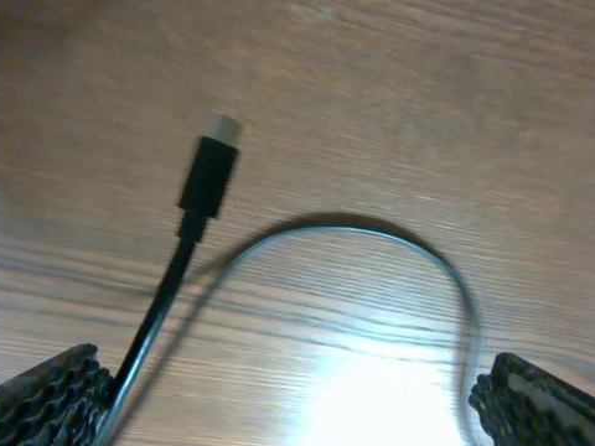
**Question:** Estimate the real-world distance between the point at (205, 315) and the point at (402, 236). Measure in cm.
**Answer:** 11.3 cm

**Question:** Tell me the distance from the viewpoint to the point at (205, 315). Measure in cm.
**Answer:** 21.2 cm

**Question:** Which object, the point at (581, 265) or the point at (237, 84), has more distance to the camera?
**Answer:** the point at (581, 265)

**Question:** How far into the scene is the point at (255, 114), counting from the camera? Measure in cm.
**Answer:** 19.4 cm

**Question:** I want the one farther from the camera, the point at (402, 236) or the point at (98, 413).
**Answer:** the point at (402, 236)

**Question:** How much distance separates the camera from the point at (166, 405)? Measure in cm.
**Answer:** 22.1 cm

